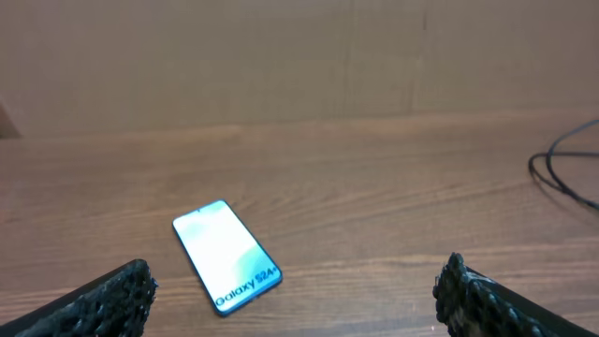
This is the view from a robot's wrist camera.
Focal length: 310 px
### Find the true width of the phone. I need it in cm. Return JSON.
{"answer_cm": 7.3}

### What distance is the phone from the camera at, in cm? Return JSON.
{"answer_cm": 32.7}

